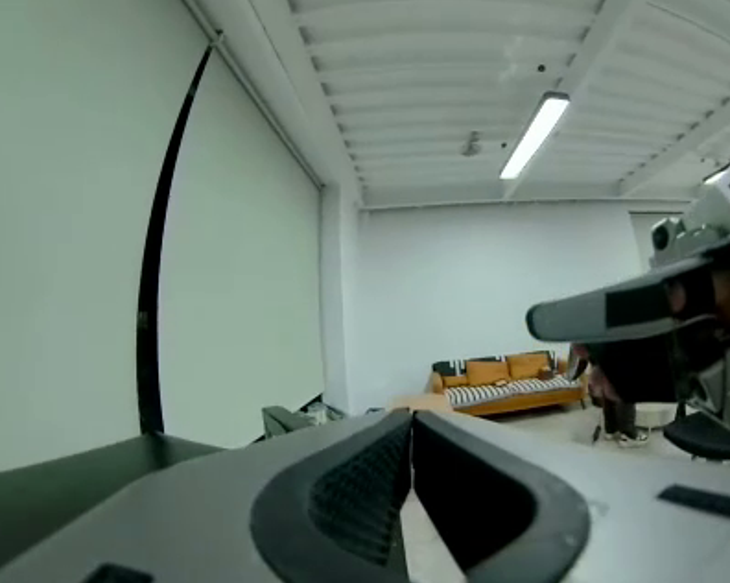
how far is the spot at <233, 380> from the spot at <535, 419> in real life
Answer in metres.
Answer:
Best guess: 2.987 metres.
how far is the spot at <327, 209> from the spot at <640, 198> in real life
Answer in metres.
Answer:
Best guess: 4.758 metres.
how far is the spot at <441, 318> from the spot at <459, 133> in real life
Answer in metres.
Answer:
Best guess: 2.230 metres.
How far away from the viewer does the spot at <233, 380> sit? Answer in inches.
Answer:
It's about 53.3 inches away.
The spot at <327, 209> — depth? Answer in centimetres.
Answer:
280.8 centimetres or so.
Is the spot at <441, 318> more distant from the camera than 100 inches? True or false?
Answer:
True.
